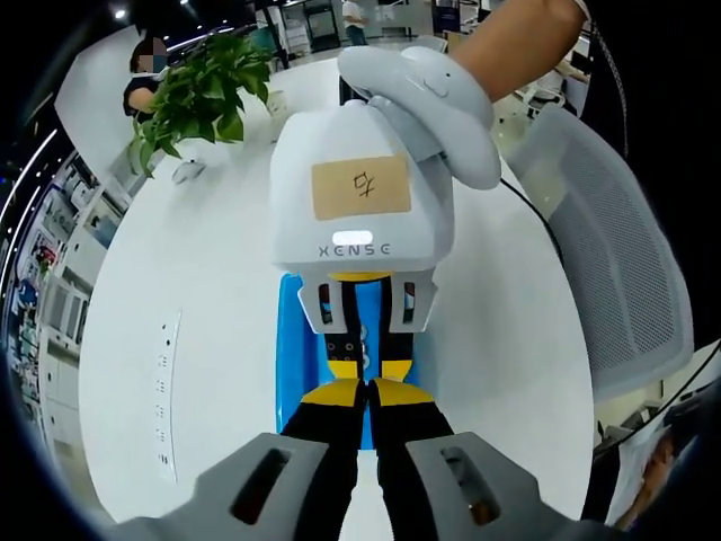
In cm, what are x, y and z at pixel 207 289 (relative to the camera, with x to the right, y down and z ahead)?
(-24.0, 2.8, 30.4)

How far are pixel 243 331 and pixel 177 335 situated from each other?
0.451 ft

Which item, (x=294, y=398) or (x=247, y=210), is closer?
(x=294, y=398)

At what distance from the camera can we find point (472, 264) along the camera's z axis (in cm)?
27.2

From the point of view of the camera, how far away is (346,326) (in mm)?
149

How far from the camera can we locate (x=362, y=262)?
63mm

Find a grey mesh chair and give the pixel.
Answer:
[608,248]

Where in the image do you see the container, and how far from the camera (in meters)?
(292, 372), 0.208 meters

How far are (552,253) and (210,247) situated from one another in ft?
1.771

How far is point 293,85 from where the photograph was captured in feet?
2.541

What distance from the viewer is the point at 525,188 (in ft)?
1.159

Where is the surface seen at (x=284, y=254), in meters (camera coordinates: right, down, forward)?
(-0.023, -0.005, 0.064)

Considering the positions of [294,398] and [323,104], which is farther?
[323,104]

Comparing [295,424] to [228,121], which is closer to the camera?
[295,424]

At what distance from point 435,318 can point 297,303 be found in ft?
0.489

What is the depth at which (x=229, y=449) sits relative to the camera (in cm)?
18.9

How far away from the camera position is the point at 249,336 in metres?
0.261

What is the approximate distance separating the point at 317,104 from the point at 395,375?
0.736 meters

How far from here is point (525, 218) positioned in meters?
0.296
